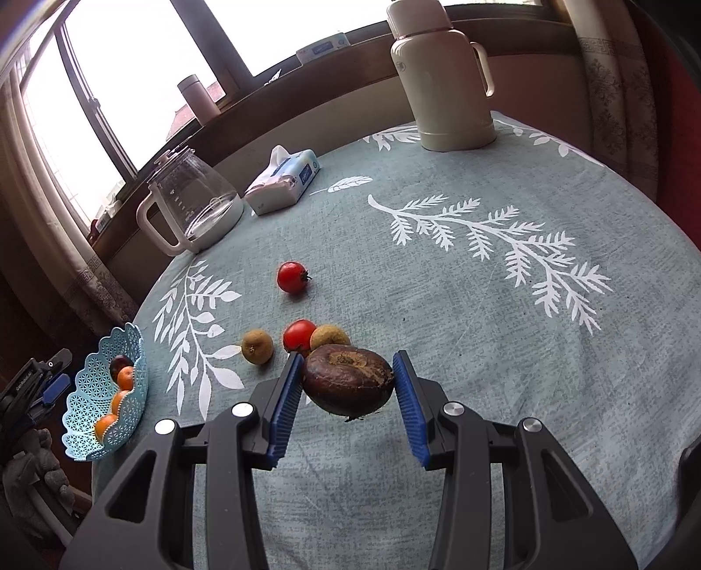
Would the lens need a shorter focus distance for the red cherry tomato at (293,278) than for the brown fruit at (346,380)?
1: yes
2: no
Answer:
2
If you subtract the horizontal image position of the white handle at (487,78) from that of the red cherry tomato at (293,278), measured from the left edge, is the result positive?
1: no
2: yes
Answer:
1
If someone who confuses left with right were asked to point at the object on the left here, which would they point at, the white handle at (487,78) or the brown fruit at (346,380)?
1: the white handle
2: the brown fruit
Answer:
1
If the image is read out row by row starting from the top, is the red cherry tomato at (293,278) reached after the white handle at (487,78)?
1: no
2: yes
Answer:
2
